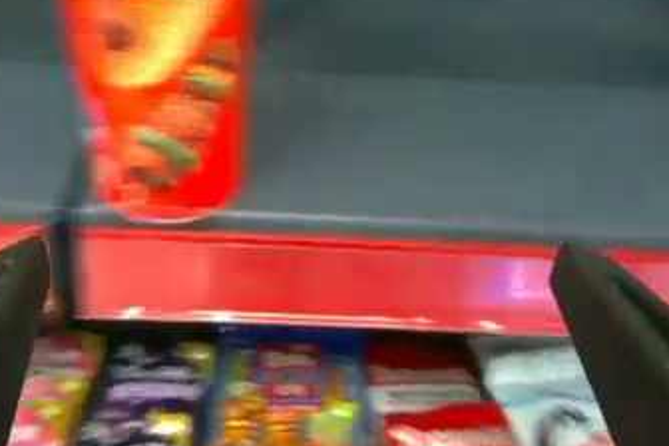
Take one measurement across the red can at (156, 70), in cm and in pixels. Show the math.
True size ≈ 6.7 cm
Opposite edges: (74, 70), (247, 70)
Apparent size = 247 − 74 = 173 px
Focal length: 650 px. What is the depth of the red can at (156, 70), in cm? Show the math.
Depth = focal length × true size ÷ apparent size = 650 × 6.7 ÷ 173 = 25.2 cm
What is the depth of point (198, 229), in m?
0.283
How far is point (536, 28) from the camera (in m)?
0.443
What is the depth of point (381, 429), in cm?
65.0
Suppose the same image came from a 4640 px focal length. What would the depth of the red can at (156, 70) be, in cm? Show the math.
Depth = focal length × true size ÷ apparent size = 4640 × 6.7 ÷ 173 = 179.7 cm
